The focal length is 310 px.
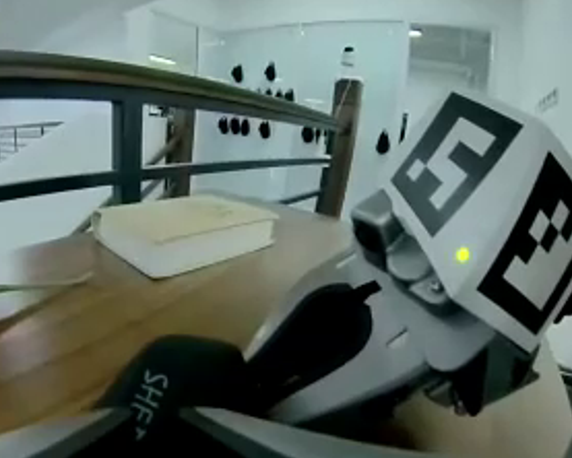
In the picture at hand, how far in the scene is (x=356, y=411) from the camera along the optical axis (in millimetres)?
143

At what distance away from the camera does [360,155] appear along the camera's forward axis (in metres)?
3.95

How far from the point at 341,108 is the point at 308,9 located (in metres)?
2.53

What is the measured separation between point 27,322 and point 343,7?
4.36 meters

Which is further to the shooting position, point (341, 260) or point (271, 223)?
point (271, 223)

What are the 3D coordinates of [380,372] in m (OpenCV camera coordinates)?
(0.044, 0.060, 0.136)

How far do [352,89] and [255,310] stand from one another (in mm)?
1958

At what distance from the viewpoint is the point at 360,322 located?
0.16 m

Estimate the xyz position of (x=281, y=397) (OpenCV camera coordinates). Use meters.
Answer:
(0.003, 0.086, 0.153)

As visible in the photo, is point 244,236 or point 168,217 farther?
point 244,236

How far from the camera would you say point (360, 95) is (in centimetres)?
199.7

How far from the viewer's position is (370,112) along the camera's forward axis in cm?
379.9

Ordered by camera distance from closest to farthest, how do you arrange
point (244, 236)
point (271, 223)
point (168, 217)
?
point (168, 217), point (244, 236), point (271, 223)

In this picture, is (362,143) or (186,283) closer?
(186,283)

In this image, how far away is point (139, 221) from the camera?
335mm

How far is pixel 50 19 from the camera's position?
2690mm

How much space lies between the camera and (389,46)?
3.56 metres

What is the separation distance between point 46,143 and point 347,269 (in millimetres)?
2139

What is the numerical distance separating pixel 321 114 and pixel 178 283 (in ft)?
4.55

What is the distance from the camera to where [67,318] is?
0.20m

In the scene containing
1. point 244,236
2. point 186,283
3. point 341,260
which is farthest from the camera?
point 244,236

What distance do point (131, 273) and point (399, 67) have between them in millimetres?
4057

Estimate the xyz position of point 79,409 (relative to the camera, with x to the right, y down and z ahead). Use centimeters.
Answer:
(-10.9, 10.6, 13.2)
